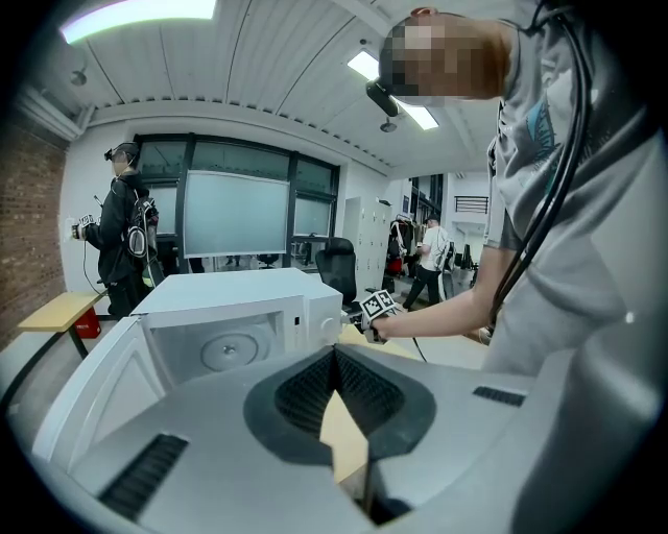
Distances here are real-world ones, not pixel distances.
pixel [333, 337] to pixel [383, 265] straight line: 306 centimetres
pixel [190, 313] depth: 22 centimetres
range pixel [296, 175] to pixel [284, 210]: 69 centimetres
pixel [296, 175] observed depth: 259 centimetres
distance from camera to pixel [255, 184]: 221 centimetres
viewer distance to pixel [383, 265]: 326 centimetres
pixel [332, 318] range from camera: 39 centimetres
